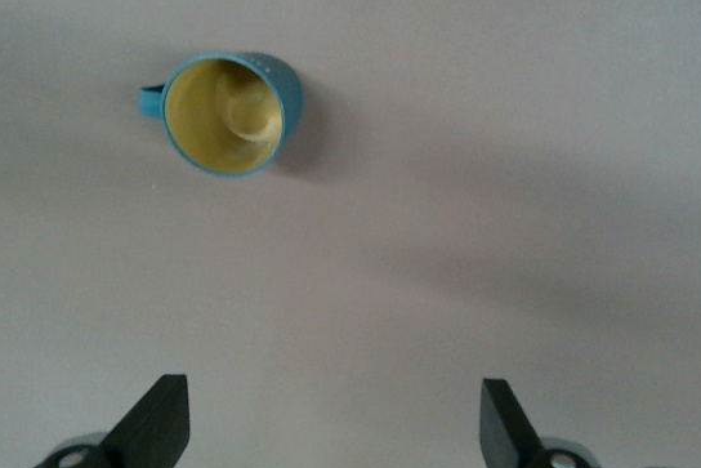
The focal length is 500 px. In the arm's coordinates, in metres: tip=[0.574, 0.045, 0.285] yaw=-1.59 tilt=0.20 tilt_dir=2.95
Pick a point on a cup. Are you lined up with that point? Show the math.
Cup: pixel (230, 107)
Where the gripper would land: (367, 174)
Error right in the image ≈ -0.114 m
Error up in the image ≈ 0.058 m
Image right, in the arm's axes = (cos(yaw), sin(yaw)) = (cos(-1.59), sin(-1.59)) = (-0.019, -1.000)
Image up, in the arm's axes = (-sin(yaw), cos(yaw)) = (1.000, -0.019)
Move = error right * image right + error up * image up = -0.114 * (-0.019, -1.000) + 0.058 * (1.000, -0.019) = (0.060, 0.113) m
Goal = tip + move = (0.574, 0.045) + (0.060, 0.113) = (0.634, 0.158) m
Length of the move = sqrt(0.060^2 + 0.113^2) = 0.128 m
Lined up (within 0.02 m)? 0.128 >= 0.02, so no
